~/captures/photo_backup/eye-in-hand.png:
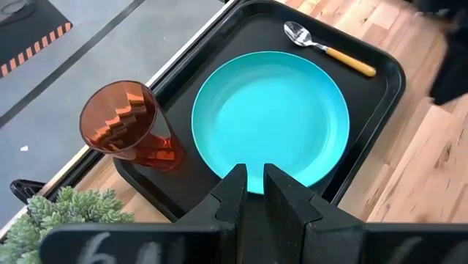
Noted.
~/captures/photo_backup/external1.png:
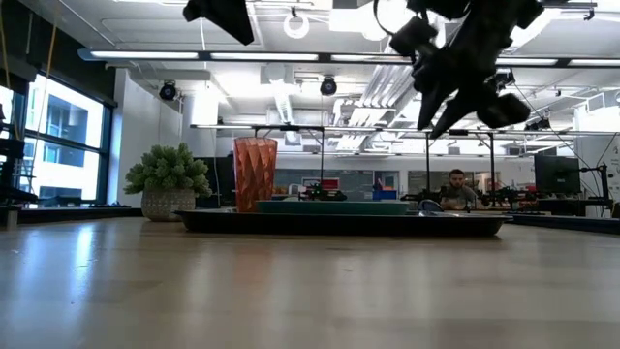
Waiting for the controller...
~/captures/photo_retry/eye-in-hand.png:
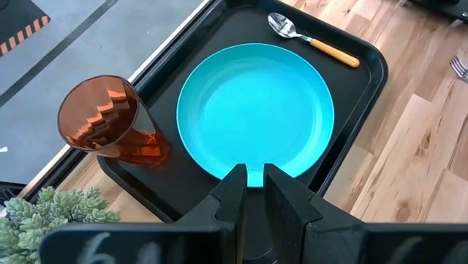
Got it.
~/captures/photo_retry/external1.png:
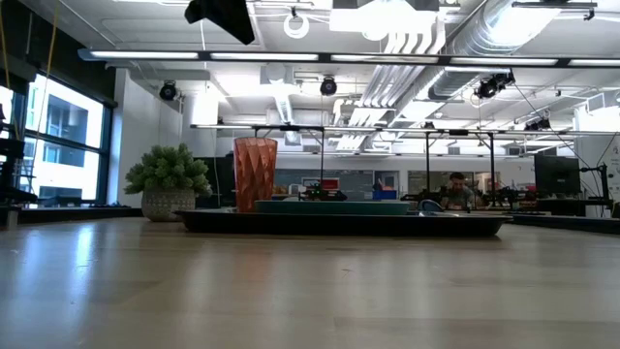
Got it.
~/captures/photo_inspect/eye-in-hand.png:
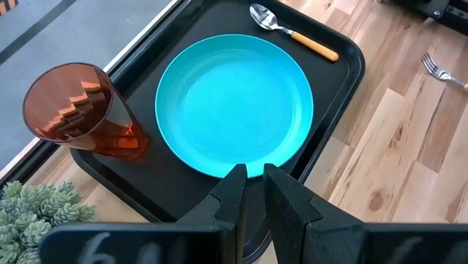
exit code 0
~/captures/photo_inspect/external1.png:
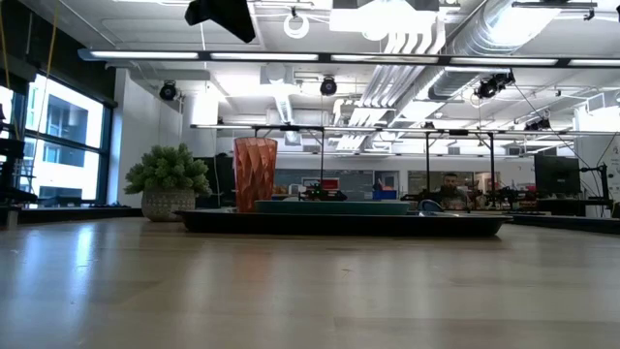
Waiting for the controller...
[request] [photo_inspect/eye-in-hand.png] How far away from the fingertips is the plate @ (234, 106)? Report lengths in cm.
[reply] 30.8 cm
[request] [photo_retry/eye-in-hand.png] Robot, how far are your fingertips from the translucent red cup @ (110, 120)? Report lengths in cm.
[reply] 26.8 cm
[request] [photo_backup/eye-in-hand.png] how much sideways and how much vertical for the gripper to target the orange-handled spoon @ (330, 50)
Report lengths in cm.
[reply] right 17.0 cm, up 5.2 cm
